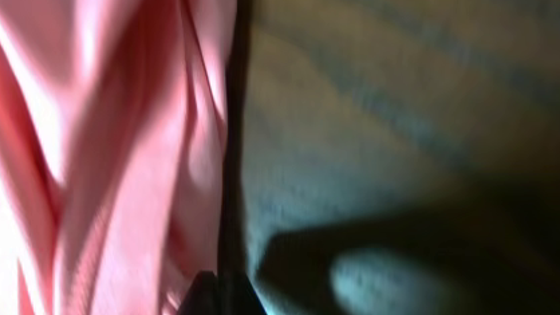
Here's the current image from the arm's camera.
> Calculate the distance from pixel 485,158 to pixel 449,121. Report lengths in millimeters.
9
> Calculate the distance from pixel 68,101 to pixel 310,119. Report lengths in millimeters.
58
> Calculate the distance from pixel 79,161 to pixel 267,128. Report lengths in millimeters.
47
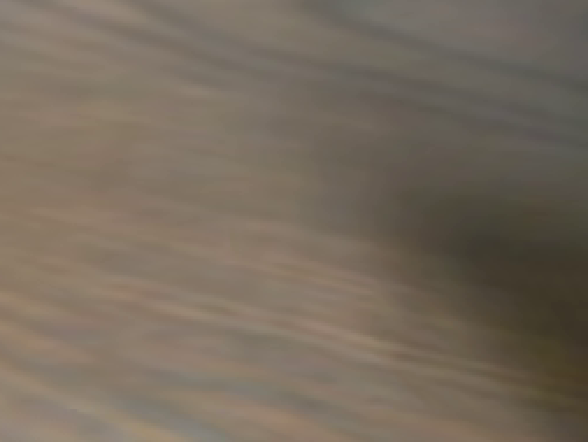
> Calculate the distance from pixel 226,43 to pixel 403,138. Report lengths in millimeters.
97
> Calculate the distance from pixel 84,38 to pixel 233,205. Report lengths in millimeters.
118
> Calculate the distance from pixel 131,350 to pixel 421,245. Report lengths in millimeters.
130
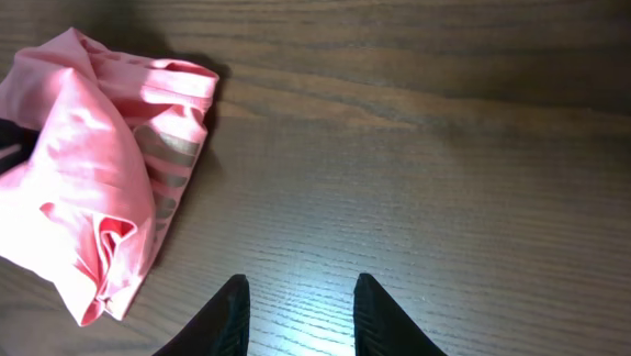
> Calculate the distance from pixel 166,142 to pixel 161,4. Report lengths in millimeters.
119
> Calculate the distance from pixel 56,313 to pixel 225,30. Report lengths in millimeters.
287
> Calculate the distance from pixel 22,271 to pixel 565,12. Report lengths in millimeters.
467
